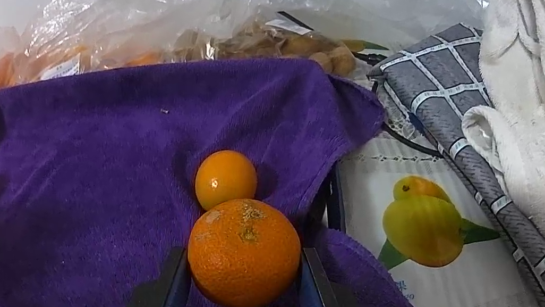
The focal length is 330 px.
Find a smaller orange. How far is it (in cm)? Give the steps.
Location: (227, 179)
Edges: (194, 186), (255, 169)
Size in the image = √((255 − 194)² + (186 − 169)²) = 63 px
Physical size ≈ 3.2 cm
Distance from the camera = focal length × physical size ÷ size in the image = 330 × 3.2 ÷ 63 = 16.8 cm
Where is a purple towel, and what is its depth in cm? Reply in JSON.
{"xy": [104, 157], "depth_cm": 22.1}
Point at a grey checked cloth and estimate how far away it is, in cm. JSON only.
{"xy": [503, 194], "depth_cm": 13.5}
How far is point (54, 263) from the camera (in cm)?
16.1
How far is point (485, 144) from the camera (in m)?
0.152
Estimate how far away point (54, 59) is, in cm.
27.3
